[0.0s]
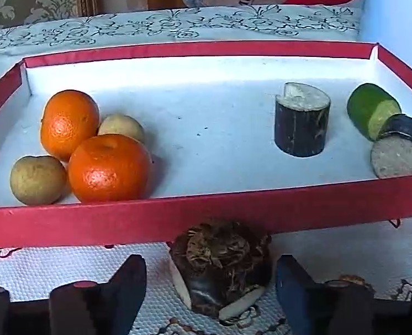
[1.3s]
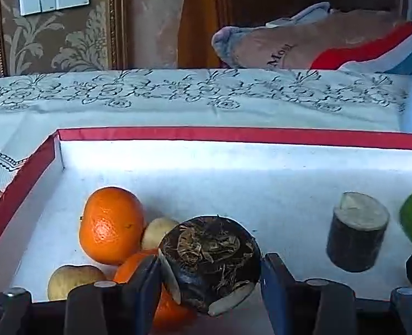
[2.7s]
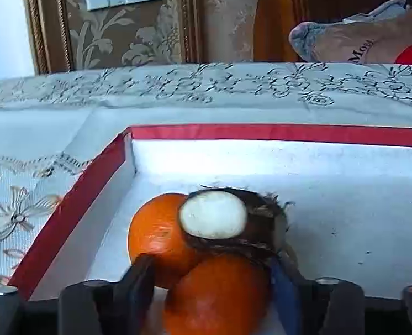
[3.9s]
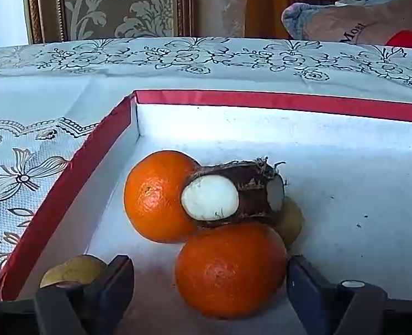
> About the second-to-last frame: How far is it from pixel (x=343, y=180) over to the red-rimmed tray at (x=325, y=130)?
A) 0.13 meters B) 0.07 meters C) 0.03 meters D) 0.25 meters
C
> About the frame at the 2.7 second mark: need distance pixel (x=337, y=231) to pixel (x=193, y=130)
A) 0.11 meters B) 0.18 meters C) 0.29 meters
A
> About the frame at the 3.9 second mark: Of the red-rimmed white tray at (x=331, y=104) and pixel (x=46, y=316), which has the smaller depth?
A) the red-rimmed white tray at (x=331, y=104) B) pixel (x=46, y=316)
B
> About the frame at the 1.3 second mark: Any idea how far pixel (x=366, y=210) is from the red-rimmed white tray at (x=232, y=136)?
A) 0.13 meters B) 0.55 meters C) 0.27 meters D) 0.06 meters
A
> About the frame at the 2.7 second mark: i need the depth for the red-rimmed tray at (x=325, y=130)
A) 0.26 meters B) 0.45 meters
A
